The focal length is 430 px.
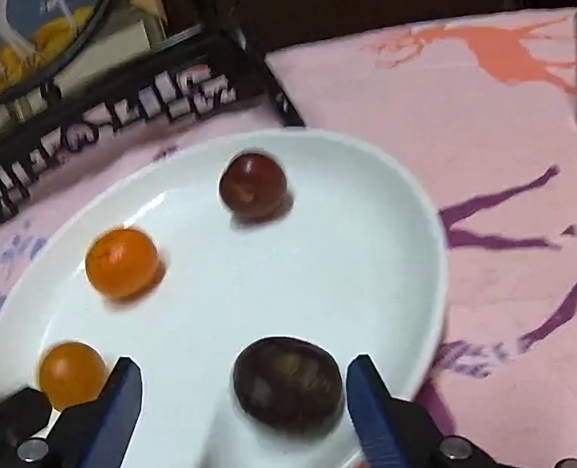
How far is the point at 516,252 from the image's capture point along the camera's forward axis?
18.9cm

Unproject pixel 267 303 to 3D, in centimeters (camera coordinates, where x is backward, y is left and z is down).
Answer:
(-21.2, 1.0, 3.5)

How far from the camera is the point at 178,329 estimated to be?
21.7 cm

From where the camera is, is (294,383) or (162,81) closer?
(294,383)

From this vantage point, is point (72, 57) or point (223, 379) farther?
point (72, 57)

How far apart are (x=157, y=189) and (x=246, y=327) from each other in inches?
5.42

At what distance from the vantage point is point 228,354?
19.6 centimetres

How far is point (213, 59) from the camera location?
0.361m

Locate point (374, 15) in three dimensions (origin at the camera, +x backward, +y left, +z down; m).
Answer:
(-0.911, -0.211, -0.516)

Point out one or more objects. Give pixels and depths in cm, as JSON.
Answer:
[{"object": "dark red plum", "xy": [253, 186], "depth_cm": 23.9}, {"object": "white plate", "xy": [323, 282], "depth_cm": 21.0}, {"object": "mandarin", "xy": [122, 263], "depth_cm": 22.7}, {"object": "dark brown passion fruit", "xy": [288, 384], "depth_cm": 14.7}, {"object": "smooth orange fruit", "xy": [71, 375], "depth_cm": 17.0}]

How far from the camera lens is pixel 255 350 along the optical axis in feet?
0.523

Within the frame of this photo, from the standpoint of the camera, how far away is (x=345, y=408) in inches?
6.04

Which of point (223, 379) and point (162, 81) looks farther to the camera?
point (162, 81)

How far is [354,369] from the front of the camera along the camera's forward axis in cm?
11.6

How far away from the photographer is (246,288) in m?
0.224

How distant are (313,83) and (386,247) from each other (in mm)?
241

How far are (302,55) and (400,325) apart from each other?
0.372 metres

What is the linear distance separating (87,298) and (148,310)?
0.055 meters
